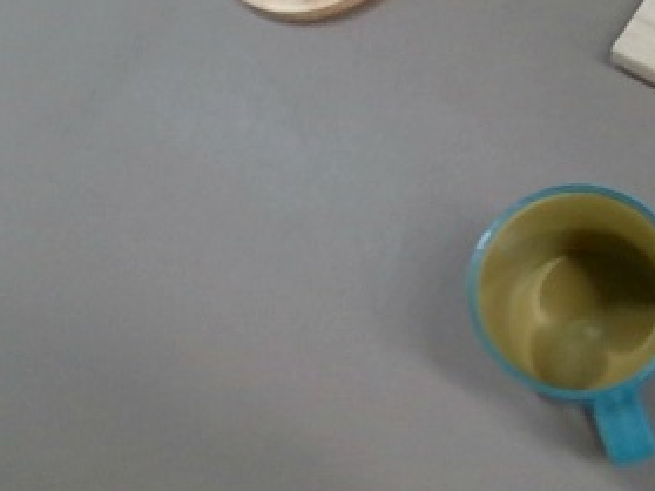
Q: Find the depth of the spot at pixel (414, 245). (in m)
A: It's roughly 0.473 m from the lens.
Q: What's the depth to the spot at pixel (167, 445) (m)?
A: The depth is 0.488 m.
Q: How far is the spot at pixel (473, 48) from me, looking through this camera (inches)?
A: About 19.3 in from the camera.
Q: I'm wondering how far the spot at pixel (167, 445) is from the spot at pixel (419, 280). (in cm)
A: Estimated: 16.0 cm.
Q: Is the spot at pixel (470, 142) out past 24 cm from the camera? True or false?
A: True
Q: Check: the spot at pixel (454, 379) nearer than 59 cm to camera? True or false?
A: True
